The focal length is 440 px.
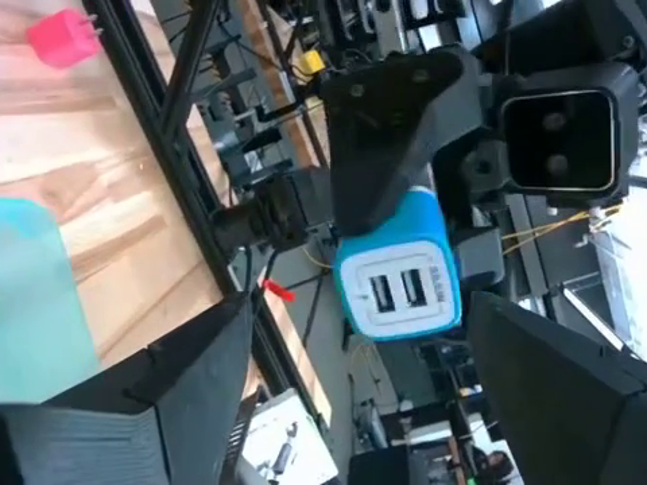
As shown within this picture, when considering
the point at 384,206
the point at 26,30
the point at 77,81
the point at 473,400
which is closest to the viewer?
the point at 384,206

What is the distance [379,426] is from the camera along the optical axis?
386.9cm

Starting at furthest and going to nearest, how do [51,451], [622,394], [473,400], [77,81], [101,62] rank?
1. [473,400]
2. [101,62]
3. [77,81]
4. [622,394]
5. [51,451]

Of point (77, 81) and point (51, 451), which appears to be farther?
point (77, 81)

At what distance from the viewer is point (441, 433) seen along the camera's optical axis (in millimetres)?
3812

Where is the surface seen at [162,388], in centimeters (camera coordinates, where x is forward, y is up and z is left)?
(6.2, -2.0, 2.3)

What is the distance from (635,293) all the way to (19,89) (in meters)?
4.739

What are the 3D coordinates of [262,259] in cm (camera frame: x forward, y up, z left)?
(64.1, -2.4, 8.9)

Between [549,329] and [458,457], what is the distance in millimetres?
3931

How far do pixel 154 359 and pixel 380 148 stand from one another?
101 mm

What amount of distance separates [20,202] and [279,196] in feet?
0.991

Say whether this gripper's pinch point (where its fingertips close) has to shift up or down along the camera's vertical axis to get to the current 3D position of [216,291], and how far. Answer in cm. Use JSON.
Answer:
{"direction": "down", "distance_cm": 4.2}

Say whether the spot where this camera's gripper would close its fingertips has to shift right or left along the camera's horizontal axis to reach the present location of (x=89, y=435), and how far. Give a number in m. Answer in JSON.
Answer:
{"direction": "left", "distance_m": 0.035}

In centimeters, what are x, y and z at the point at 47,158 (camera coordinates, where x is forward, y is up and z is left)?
(34.2, 6.6, 21.5)

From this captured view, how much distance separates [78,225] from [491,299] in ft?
1.126

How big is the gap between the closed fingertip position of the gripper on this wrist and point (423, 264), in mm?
20

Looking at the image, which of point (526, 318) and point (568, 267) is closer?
point (526, 318)

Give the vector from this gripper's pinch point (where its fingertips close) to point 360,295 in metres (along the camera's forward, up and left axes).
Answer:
(0.013, 0.003, 0.001)

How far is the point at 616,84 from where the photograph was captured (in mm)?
163

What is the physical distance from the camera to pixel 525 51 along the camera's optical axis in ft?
0.682

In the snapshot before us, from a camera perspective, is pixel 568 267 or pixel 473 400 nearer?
pixel 473 400

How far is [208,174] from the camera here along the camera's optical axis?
571mm

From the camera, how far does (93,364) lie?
9.39 inches

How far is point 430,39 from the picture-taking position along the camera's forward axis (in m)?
0.171

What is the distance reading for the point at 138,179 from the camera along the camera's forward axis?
45.1 cm

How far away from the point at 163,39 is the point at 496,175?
0.547 metres

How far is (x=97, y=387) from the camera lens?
62 mm
